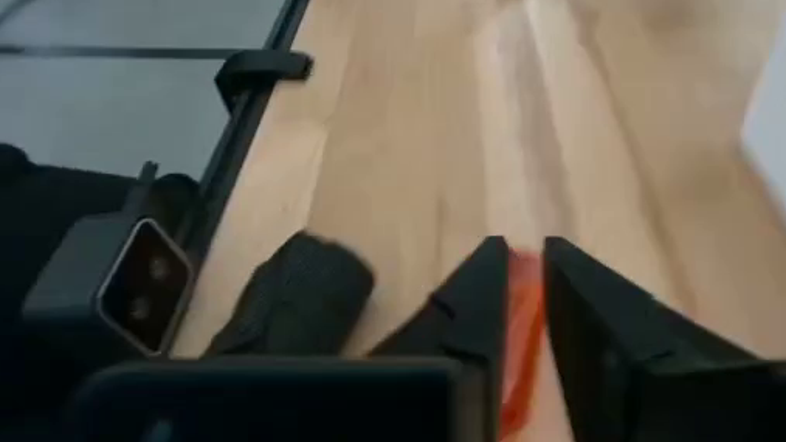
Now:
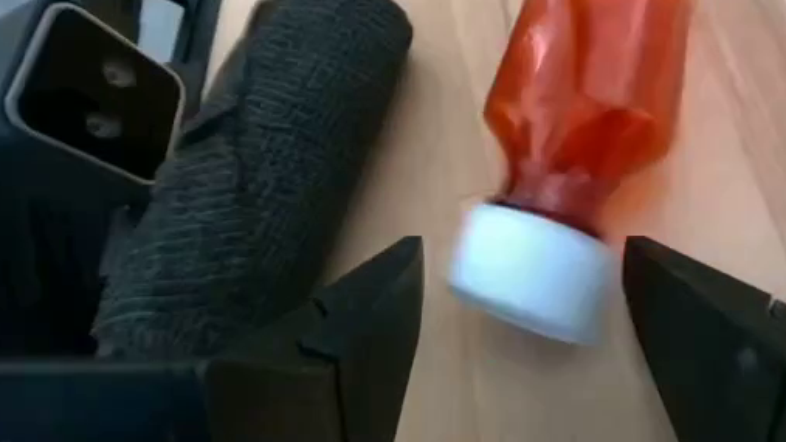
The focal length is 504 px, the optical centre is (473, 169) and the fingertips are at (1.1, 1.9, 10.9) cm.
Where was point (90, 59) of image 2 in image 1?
[146, 259]
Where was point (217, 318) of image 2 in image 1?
out of view
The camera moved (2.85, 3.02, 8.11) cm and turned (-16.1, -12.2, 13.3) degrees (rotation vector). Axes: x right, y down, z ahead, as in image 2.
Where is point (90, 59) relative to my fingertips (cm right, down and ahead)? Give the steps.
In image 1: (146, 259)
Lens distortion: small
With the camera's turn undone = (146, 259) rotated by (16.1, 12.2, -13.3) degrees = (297, 168)
Parallax in x = 297 − 90 = 207 px
Pixels from centre = 297 − 473 = -176 px
Depth = (focal length × move right − pixels from centre × move ahead) / parallax = (504 × 2.85 − (-176) × 8.11) / 207 = (1436.4 − (-1427.36)) / 207 = 2863.76 / 207 = 13.8 cm
Right of the camera ≈ -10.6 cm
Down from the camera ≈ -3.1 cm
Offset = (right, down, depth) − fingertips = (-10.6, -3.1, 13.8) − (1.1, 1.9, 10.9) = (-11.7, -5.0, 2.9) cm
Would the fingertips close on that exact spot? no
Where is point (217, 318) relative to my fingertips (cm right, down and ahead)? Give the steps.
In image 1: out of view, so can't triangulate
Estimated depth ≈ 10.3 cm
Right of the camera = (x − centre x) × depth / focal length = (217 − 473) × 10.3 / 504 = -5.2 cm
Down from the camera = (y − centre y) × depth / focal length = (318 − 169) × 10.3 / 504 = 3.0 cm
Offset = (right, down, depth) − fingertips = (-5.2, 3.0, 10.3) − (1.1, 1.9, 10.9) = (-6.3, 1.1, -0.6) cm
Would the fingertips close on that exact spot? no
